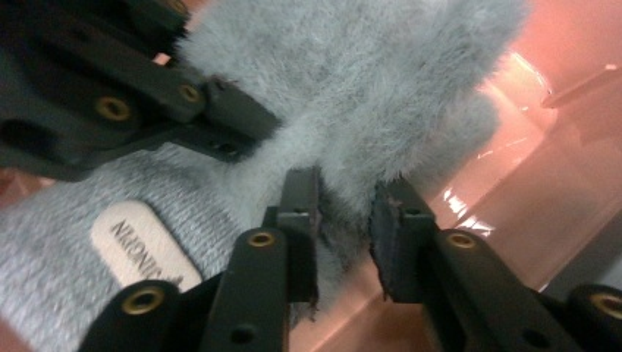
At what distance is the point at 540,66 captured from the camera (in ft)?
0.522

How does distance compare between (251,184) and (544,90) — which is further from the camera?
(544,90)

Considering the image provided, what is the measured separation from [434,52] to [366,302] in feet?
0.346

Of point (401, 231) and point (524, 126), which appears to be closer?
point (401, 231)

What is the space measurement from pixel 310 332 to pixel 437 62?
4.70 inches

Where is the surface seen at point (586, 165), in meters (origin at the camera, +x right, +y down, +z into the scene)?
(0.131, -0.005, 0.150)

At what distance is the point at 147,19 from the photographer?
0.325 feet

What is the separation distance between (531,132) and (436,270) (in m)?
0.128

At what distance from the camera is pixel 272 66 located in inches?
4.76

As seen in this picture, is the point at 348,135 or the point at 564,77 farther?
the point at 564,77

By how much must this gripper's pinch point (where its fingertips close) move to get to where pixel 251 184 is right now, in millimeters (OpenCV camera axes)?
(-31, -3, 10)

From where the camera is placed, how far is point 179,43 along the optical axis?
11.3 cm

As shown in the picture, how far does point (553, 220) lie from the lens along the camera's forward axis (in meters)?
0.146

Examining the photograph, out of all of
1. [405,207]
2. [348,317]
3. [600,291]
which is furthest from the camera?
[348,317]

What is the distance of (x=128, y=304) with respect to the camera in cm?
5.1

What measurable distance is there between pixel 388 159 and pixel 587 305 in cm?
6.3

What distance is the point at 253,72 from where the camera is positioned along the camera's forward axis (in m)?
0.120

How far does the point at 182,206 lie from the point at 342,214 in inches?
2.42

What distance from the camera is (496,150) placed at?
0.500 ft

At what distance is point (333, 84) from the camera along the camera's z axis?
11.6 cm

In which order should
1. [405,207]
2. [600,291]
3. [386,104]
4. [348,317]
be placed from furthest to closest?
1. [348,317]
2. [386,104]
3. [405,207]
4. [600,291]

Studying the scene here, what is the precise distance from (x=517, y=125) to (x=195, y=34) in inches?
5.91

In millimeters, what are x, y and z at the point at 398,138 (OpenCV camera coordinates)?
(29, -12, 106)

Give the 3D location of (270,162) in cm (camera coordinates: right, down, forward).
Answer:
(-1.5, -0.5, 11.9)

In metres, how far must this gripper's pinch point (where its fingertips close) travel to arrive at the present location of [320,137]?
0.022

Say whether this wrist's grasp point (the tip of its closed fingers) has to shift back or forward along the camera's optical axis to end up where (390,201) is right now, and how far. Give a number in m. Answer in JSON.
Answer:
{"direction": "back", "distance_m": 0.033}

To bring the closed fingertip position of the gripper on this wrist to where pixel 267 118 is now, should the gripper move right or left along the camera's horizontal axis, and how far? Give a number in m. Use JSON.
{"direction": "left", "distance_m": 0.024}
